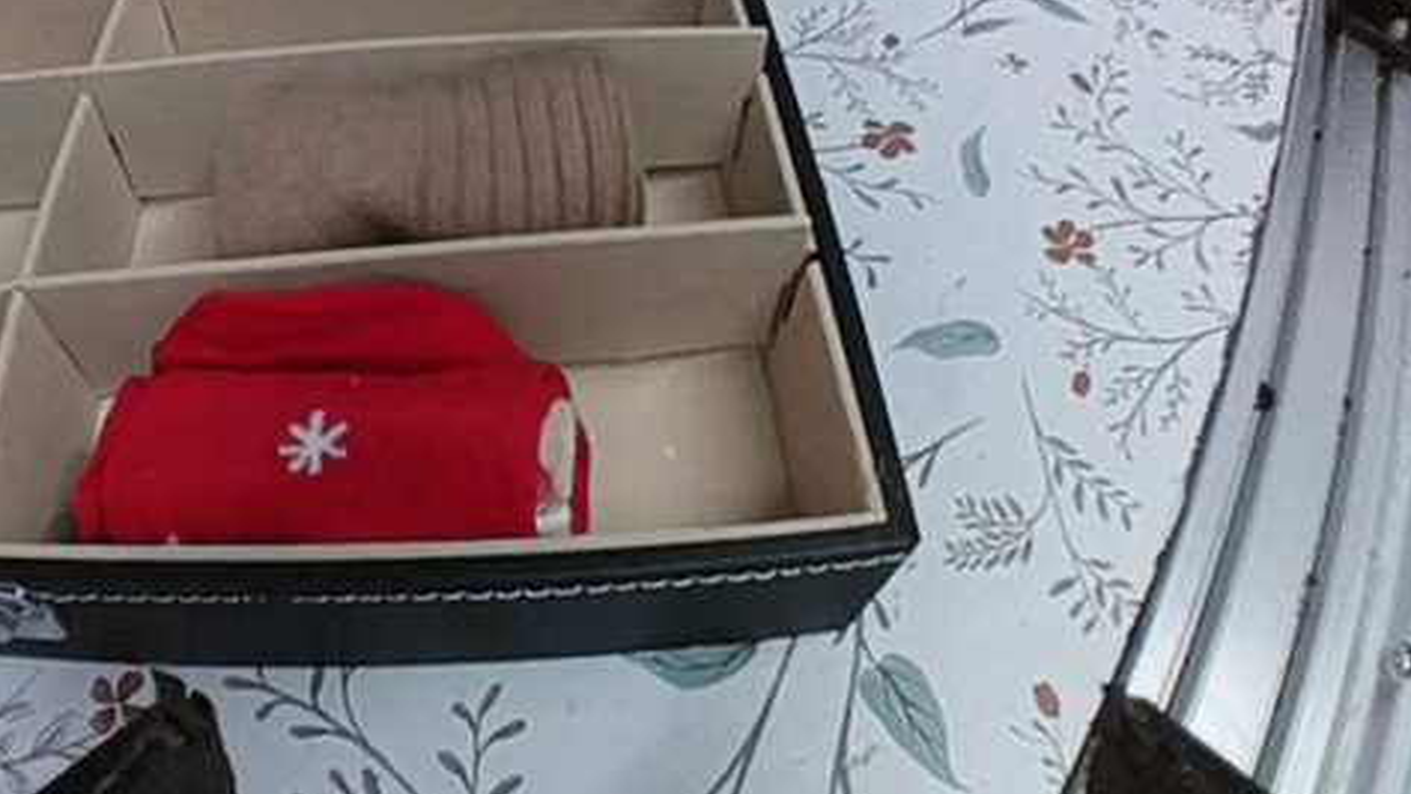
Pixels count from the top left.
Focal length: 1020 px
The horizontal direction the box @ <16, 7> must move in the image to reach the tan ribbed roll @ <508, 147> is right.
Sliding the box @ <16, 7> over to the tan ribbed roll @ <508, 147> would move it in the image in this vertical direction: down.
